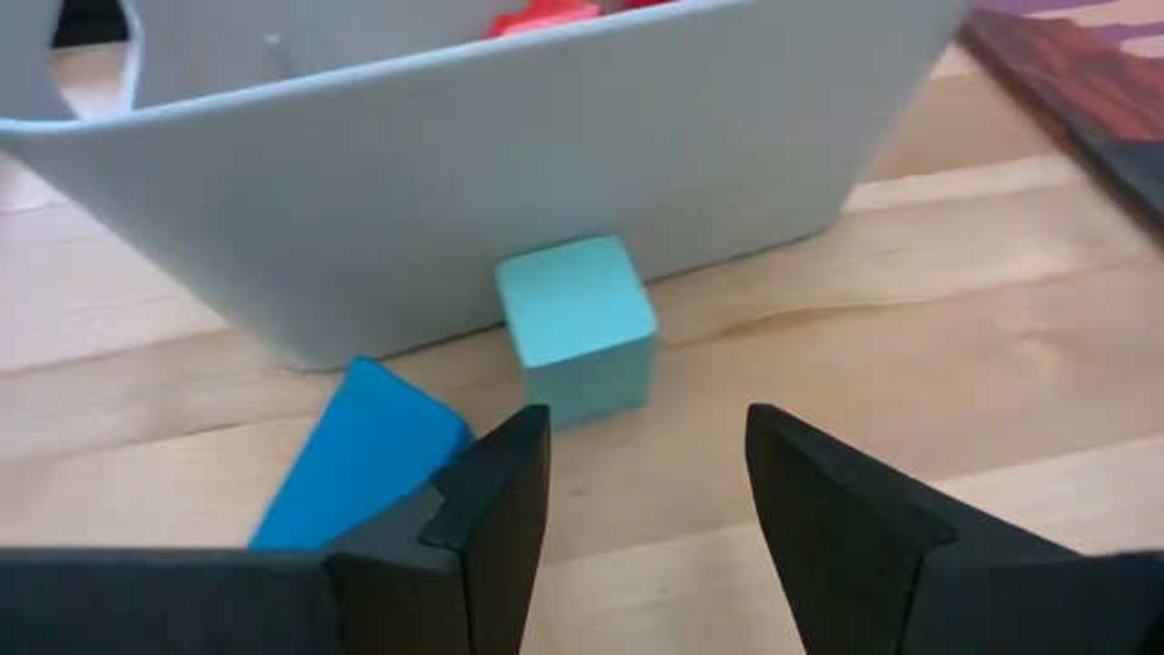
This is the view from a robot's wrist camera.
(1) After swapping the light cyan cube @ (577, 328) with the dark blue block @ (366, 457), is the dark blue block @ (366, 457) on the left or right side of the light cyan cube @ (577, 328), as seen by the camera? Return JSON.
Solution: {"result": "right"}
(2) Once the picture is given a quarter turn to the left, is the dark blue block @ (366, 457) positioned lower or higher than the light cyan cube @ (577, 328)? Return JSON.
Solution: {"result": "lower"}
